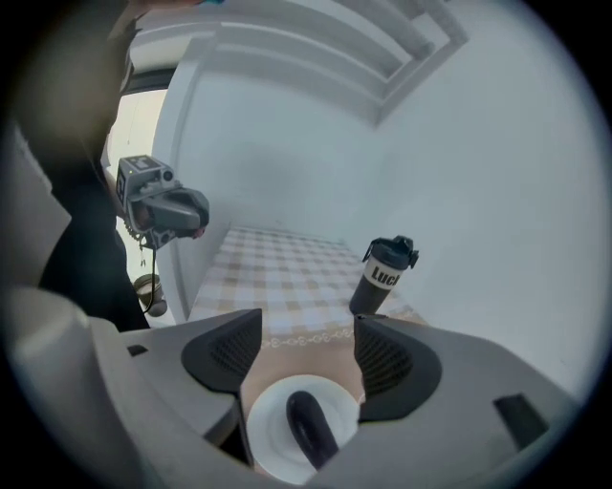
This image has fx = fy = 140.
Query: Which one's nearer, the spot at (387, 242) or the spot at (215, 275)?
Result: spot at (387, 242)
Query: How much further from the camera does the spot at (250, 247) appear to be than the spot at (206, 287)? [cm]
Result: 24
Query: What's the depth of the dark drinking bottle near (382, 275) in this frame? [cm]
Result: 27
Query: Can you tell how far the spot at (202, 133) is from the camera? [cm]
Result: 46
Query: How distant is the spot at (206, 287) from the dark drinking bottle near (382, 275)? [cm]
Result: 40
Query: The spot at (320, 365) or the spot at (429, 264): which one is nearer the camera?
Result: spot at (320, 365)
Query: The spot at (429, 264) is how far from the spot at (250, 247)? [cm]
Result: 64
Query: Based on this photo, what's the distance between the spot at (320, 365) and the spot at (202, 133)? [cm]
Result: 89
